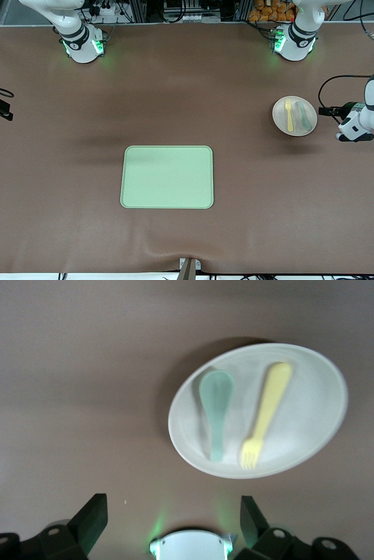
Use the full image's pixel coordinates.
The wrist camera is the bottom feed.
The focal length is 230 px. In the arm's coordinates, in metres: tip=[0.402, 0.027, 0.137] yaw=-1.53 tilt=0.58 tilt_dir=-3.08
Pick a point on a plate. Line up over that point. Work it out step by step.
Plate: at (309, 391)
Spot straight below the gripper: (176, 409)
Gap right in the image ≈ 0.155 m
Gap up in the image ≈ 0.013 m
Image right, in the arm's axes = (cos(yaw), sin(yaw)) = (cos(-1.53), sin(-1.53)) = (0.041, -0.999)
Image up, in the arm's axes = (-sin(yaw), cos(yaw)) = (0.999, 0.041)
Move = gap right * image right + gap up * image up = 0.155 * (0.041, -0.999) + 0.013 * (0.999, 0.041) = (0.019, -0.154) m
Target = tip + move = (0.402, 0.027) + (0.019, -0.154) = (0.421, -0.127) m
Length of the move = sqrt(0.019^2 + (-0.154)^2) = 0.155 m
Lined up to begin with (within 0.02 m)? 0.155 >= 0.02, so no
